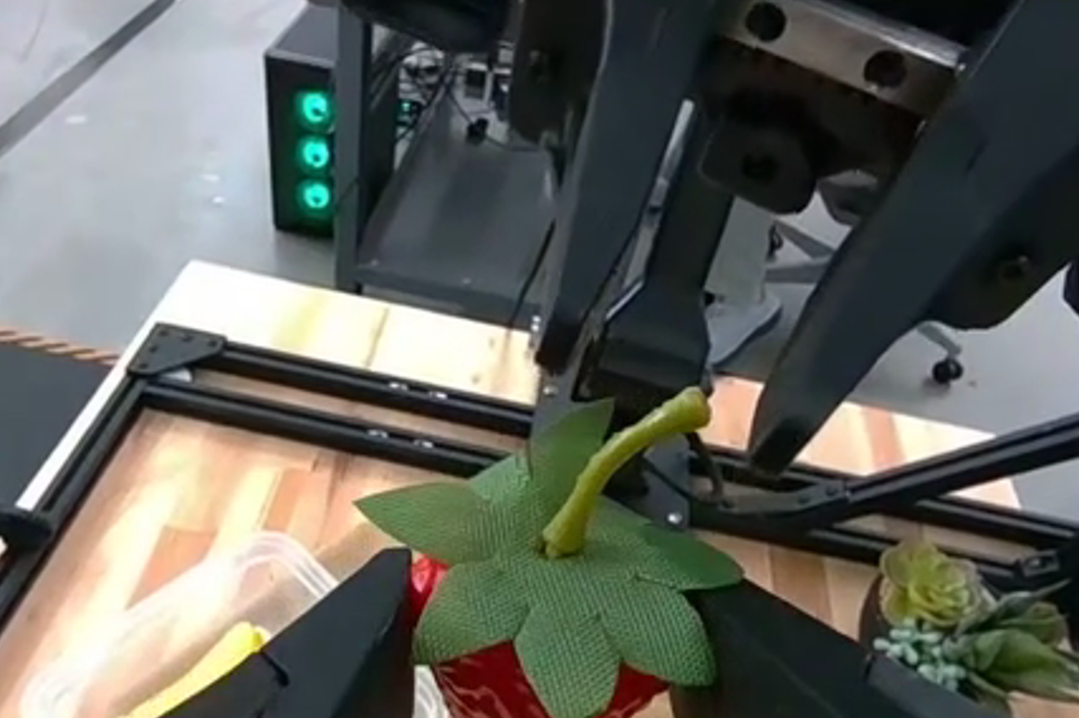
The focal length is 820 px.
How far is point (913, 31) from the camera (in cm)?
13.3
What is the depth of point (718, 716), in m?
0.085
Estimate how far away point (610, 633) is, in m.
0.092
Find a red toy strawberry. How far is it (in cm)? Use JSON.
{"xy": [534, 651], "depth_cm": 9.1}
